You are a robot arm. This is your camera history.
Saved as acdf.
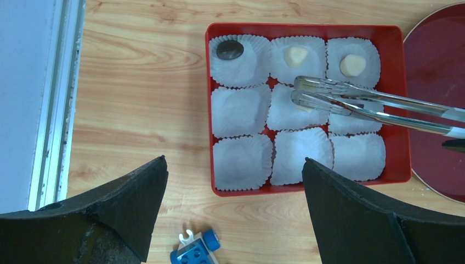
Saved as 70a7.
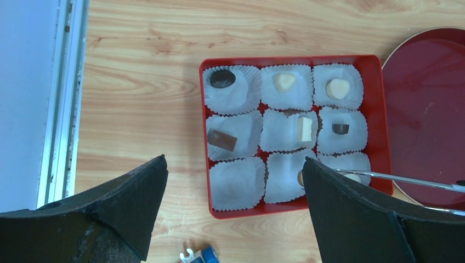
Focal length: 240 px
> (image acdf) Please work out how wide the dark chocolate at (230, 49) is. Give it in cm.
2.6 cm
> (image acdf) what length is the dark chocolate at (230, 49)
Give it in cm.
3.7 cm
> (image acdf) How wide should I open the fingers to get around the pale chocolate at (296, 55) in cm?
3.1 cm
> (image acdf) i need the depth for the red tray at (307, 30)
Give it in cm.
30.7 cm
